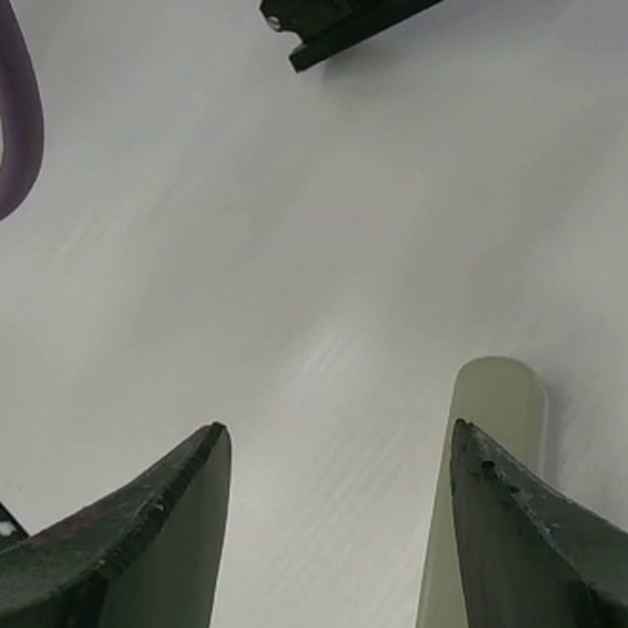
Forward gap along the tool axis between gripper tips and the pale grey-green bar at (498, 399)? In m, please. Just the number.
0.060
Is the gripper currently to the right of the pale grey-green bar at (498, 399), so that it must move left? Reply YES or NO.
NO
